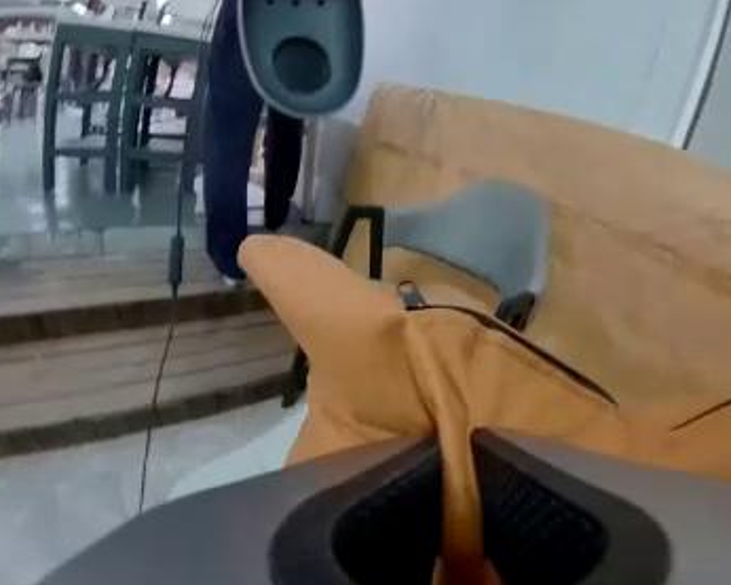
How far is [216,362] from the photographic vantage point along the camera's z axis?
0.95m

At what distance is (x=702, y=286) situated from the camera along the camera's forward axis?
0.42m

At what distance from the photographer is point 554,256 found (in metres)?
0.71

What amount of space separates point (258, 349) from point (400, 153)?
2.784 feet

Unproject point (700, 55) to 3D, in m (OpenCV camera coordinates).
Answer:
(0.740, -0.565, 0.357)

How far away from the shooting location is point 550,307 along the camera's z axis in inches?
29.00

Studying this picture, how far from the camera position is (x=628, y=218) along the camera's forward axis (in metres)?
0.54

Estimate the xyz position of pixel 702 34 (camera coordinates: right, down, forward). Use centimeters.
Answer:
(71.8, -59.9, 32.1)

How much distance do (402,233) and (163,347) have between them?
0.79 meters

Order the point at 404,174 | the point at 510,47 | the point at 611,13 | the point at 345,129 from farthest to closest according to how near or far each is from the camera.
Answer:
the point at 345,129
the point at 404,174
the point at 510,47
the point at 611,13

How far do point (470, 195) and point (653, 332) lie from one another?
0.58 meters

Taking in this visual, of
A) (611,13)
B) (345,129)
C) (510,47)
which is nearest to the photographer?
(611,13)

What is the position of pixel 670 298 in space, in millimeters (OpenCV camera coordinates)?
(645, 26, 485)

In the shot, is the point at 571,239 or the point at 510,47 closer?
the point at 571,239

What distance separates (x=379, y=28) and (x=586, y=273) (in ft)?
4.81

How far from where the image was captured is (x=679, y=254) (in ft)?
1.50

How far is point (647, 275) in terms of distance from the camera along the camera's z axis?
523mm

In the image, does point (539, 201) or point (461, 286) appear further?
point (461, 286)

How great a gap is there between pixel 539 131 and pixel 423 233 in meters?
0.43

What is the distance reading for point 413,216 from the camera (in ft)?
2.78

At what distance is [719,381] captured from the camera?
1.322 ft

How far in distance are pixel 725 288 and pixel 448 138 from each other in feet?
2.92

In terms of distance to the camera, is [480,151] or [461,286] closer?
[480,151]
